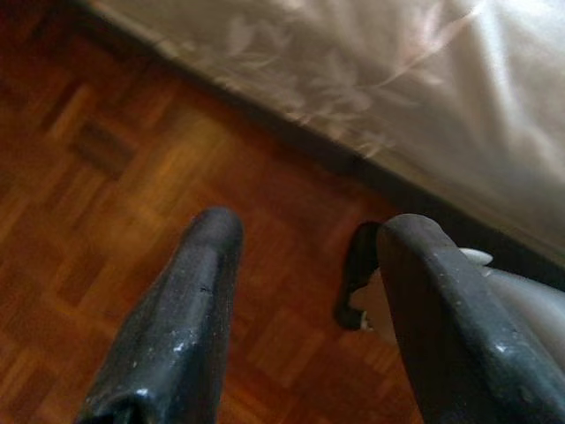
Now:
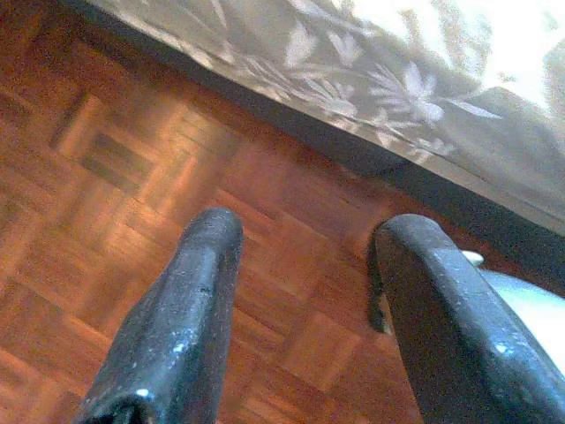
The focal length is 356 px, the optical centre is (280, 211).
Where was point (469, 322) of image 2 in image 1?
on the gripper
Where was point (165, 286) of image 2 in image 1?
on the gripper
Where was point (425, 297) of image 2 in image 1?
on the gripper
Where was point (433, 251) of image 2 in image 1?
on the gripper
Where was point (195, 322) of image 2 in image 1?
on the gripper
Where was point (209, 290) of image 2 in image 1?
on the gripper
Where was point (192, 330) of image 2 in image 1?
on the gripper
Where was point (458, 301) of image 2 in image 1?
on the gripper
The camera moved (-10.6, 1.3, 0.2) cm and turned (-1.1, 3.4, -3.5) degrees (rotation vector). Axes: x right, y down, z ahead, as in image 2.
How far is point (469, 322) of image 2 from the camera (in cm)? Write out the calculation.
Same point in image 1: it moves with the camera, so can't triangulate
Estimated depth ≈ 5.9 cm
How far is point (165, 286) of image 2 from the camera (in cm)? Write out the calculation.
Same point in image 1: it moves with the camera, so can't triangulate
Estimated depth ≈ 6.4 cm
